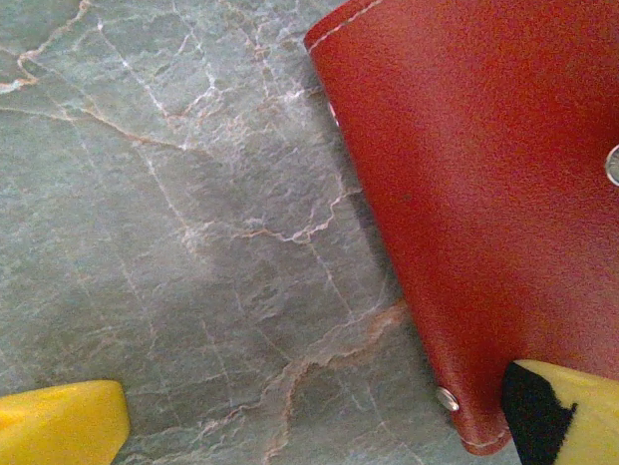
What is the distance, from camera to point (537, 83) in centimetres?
7.8

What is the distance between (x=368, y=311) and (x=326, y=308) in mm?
11

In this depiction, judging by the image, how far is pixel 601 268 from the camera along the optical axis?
8.7 cm

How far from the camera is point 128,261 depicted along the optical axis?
0.292 feet

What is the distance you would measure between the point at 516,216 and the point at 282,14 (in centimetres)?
6.7

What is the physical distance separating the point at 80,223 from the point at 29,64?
0.115 ft

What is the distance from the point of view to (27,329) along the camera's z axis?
8.8 cm

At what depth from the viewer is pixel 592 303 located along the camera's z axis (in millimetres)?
89

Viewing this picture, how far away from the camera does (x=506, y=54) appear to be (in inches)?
3.01

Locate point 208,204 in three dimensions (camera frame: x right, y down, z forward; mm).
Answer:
(-23, -7, 90)

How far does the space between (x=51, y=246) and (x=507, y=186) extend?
100 mm

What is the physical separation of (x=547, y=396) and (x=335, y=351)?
0.045 m

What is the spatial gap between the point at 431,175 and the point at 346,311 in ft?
0.127

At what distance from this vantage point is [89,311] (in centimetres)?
8.9

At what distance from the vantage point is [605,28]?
0.078 metres

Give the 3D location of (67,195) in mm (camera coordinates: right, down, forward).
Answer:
(-54, -8, 86)

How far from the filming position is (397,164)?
0.260 feet

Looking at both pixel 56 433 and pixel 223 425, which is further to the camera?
pixel 223 425

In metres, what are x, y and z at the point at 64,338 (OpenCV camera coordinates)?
(-0.057, 0.025, 0.089)

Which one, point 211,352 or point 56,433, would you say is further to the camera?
point 211,352

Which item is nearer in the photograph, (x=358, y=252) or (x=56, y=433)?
(x=56, y=433)
